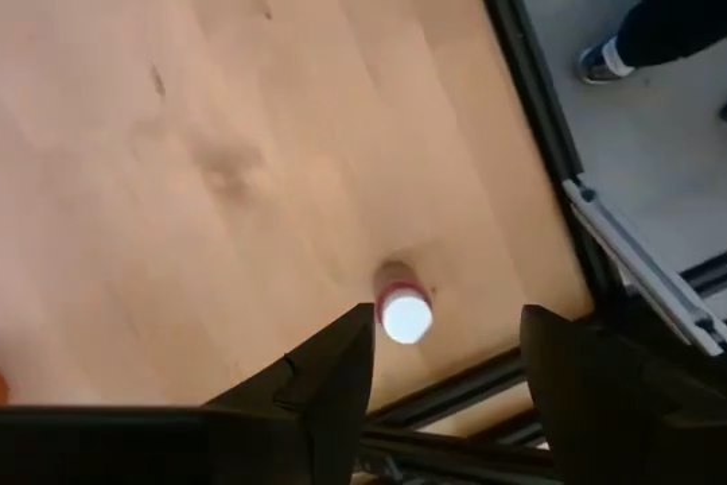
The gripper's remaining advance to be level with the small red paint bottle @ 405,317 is 0.11 m.
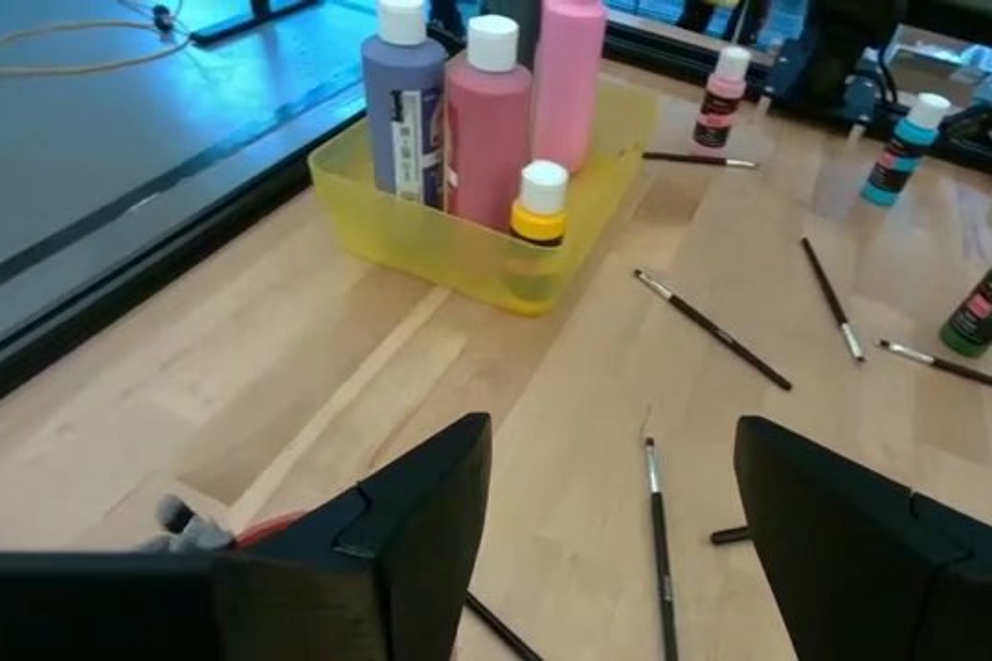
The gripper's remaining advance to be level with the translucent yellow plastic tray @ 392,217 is 0.29 m.
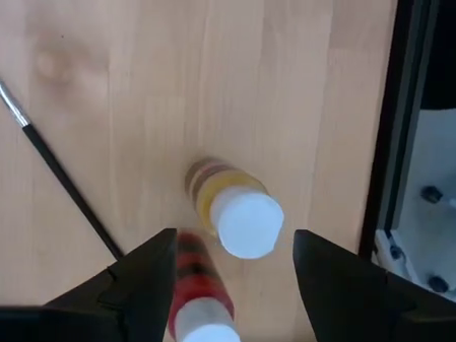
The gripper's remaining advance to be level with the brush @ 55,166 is 0.10 m.
